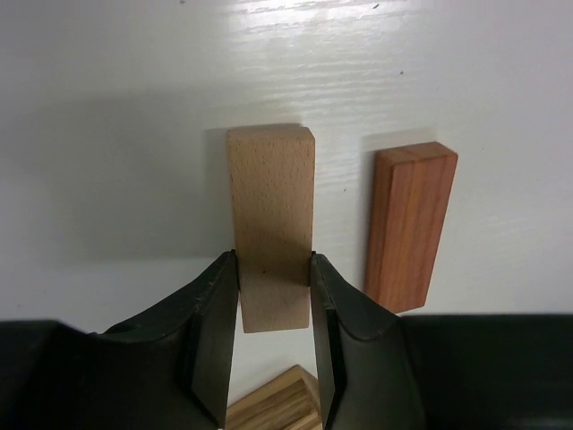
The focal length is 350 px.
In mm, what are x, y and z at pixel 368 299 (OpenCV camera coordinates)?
(21, 22, 92)

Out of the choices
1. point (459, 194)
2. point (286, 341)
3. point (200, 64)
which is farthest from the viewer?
point (286, 341)

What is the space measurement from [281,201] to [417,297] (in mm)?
101

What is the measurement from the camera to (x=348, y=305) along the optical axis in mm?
87

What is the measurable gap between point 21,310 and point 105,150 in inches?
3.19

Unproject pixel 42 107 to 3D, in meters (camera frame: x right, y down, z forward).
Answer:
(-0.076, -0.033, 0.106)

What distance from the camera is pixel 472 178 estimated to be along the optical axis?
0.165 meters

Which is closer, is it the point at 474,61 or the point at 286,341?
the point at 474,61

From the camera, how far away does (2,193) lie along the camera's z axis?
0.116m

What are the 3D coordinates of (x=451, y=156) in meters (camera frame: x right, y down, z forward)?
(0.064, -0.023, 0.138)

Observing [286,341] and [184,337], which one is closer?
[184,337]

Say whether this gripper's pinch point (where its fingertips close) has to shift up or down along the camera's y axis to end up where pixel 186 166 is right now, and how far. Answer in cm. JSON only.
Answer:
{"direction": "up", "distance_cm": 3.6}

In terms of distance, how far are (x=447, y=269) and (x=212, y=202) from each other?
0.137 meters

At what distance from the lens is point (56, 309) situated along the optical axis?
0.479ft

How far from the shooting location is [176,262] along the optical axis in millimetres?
149

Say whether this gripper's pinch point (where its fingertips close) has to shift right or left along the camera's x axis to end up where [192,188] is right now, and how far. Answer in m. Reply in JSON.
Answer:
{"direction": "left", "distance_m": 0.030}

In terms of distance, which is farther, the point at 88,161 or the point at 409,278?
the point at 409,278

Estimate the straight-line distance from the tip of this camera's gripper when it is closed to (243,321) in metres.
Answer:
0.031

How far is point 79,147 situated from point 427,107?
128 mm

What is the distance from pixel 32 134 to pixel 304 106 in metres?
0.089

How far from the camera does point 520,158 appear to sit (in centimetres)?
16.6

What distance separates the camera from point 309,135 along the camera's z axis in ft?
0.389

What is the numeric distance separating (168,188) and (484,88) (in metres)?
0.131

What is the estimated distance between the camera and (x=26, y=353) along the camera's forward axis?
34mm

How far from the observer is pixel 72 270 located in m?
0.138

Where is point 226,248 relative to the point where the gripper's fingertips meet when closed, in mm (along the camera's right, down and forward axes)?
(-20, -4, 2)

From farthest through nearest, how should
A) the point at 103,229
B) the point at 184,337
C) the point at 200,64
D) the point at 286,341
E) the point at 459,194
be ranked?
the point at 286,341, the point at 459,194, the point at 103,229, the point at 200,64, the point at 184,337
